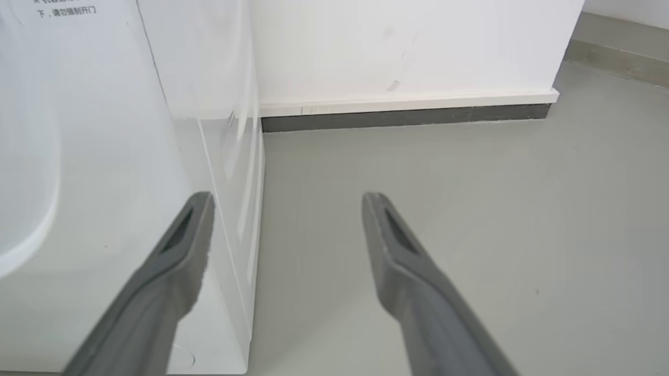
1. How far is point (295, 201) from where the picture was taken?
about 750 millimetres
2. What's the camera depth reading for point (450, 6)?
about 763 millimetres
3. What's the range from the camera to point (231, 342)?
about 412 millimetres
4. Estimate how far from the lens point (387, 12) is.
about 759 millimetres
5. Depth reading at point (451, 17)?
about 776 millimetres
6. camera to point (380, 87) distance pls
about 870 millimetres
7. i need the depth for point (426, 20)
about 777 millimetres
